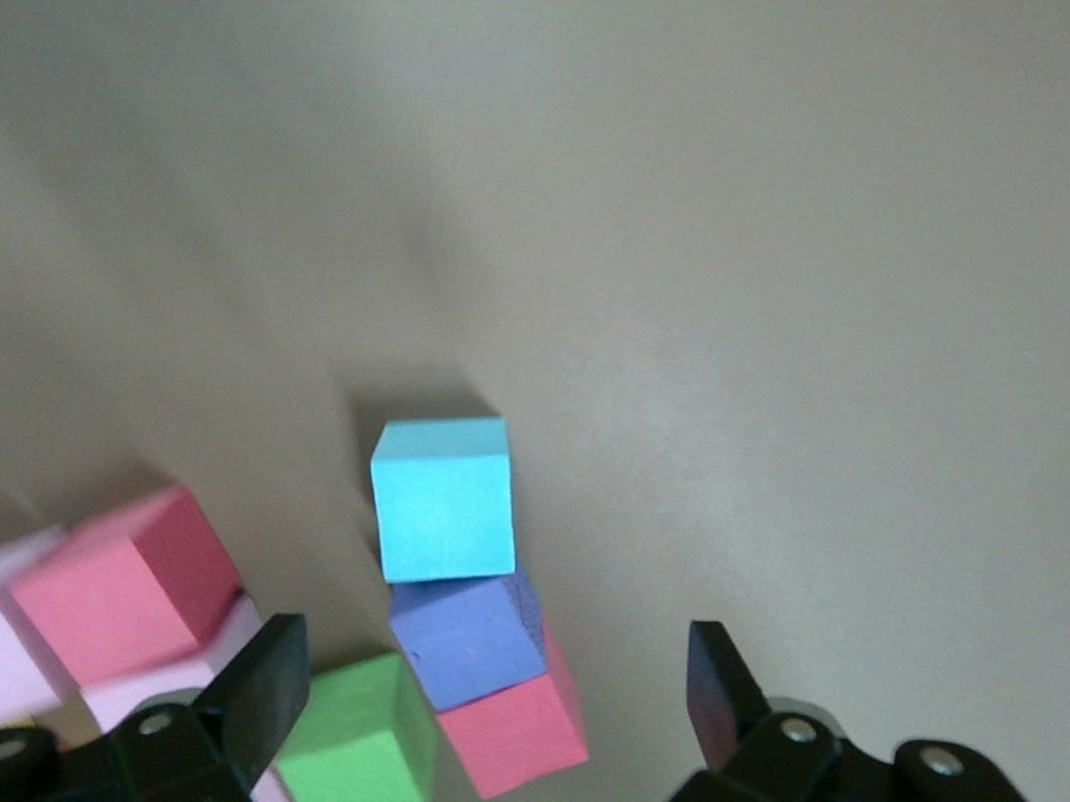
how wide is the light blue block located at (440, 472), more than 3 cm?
Yes.
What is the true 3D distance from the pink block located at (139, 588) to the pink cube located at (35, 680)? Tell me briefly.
It comes to 6.7 cm.
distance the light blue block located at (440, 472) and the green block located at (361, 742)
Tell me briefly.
Best guess: 15.3 cm.
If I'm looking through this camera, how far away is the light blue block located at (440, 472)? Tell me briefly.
It's 28.0 cm away.
